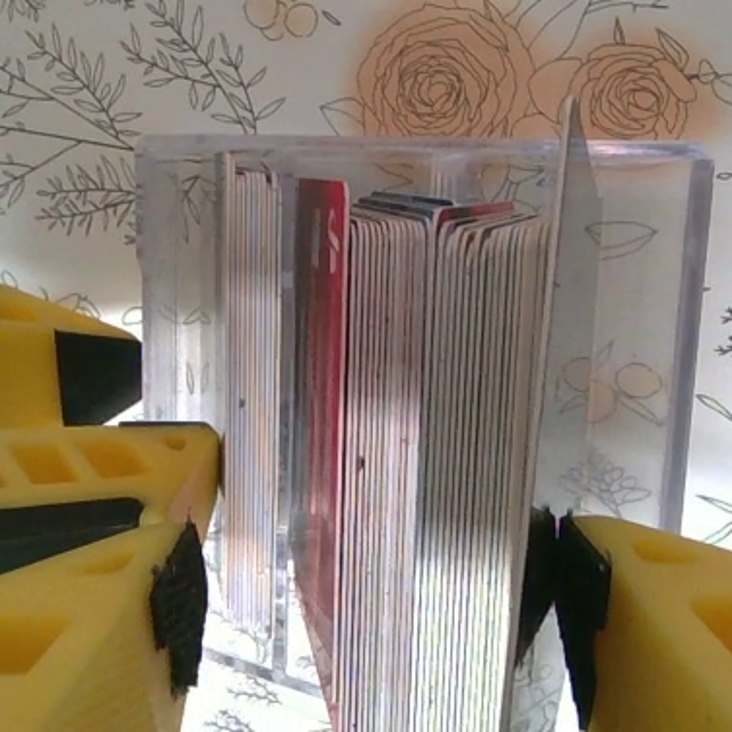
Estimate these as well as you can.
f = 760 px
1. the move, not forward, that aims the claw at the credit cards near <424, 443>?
0.6 centimetres to the right, then 0.9 centimetres up
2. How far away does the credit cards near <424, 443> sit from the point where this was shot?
9.8 centimetres
